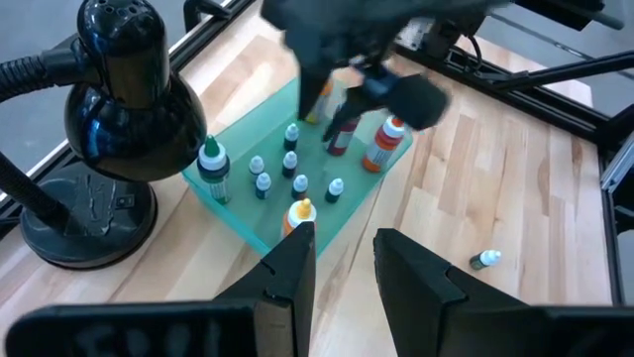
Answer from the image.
Estimate how far from the lens the surface at x=507, y=259 is. (Unit: centimetres) Reply in plain English. Roughly 45.0 centimeters from the viewpoint.
how far away is the surface at x=175, y=54 from the black round-based lamp stand near x=118, y=89
(Unit: centimetres) Reply in plain English. Just about 28.5 centimeters.
Please report the distance between the lens and the black round-based lamp stand near x=118, y=89. (Unit: centimetres) Reply in plain English. Maybe 24.8 centimeters.
What's the length of the vector from the surface at x=199, y=206 to the surface at x=236, y=147 in centimetres? Reply in plain English. Somewhere around 10.0 centimeters.
How far does the surface at x=175, y=54 lie from the point of view of this shot in centimetres? Reply in plain English. Estimated at 49.4 centimeters.
Please tell me whether the surface at x=153, y=197 or the surface at x=510, y=71 is farther from the camera. Reply in plain English. Farther: the surface at x=510, y=71
Now determine: the surface at x=418, y=317 or the surface at x=236, y=147, which is farther from the camera? Reply in plain English. The surface at x=236, y=147, I'd say.
Distance, the surface at x=418, y=317 to the surface at x=510, y=71 in centimetres? Reply in plain English. approx 75.8 centimeters
